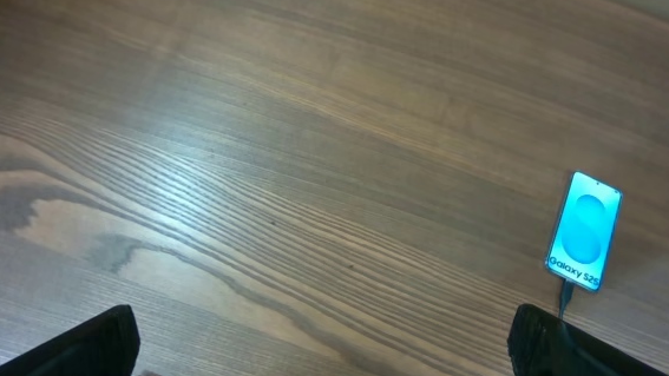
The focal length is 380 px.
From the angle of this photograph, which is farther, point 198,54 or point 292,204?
point 198,54

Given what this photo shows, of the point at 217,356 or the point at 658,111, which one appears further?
the point at 658,111

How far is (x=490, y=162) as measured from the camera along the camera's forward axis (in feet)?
1.663

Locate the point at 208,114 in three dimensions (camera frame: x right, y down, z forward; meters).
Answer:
(-0.161, -0.093, 0.484)

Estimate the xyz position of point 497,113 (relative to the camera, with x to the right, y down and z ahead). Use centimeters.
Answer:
(22.5, -10.3, 53.3)

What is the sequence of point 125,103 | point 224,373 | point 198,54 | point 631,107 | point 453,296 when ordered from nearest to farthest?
point 224,373
point 453,296
point 125,103
point 198,54
point 631,107

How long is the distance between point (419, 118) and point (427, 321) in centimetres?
25.8

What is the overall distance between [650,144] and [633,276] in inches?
7.88

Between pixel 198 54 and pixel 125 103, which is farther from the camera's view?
pixel 198 54

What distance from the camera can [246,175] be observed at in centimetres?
46.4

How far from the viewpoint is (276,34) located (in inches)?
21.04

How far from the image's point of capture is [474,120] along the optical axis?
525mm

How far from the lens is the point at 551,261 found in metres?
0.469

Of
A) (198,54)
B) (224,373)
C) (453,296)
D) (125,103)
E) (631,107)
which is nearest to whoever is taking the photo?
(224,373)

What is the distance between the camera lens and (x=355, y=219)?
462mm

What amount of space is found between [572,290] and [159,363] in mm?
478

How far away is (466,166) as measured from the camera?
19.72 inches

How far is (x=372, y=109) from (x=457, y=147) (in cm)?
12.3

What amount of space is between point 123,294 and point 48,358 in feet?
1.299

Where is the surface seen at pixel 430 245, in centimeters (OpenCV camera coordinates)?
(11.5, 6.9, 46.2)

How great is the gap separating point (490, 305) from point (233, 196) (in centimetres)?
32.8

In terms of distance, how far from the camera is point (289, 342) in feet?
1.351

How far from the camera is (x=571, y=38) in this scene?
592 millimetres
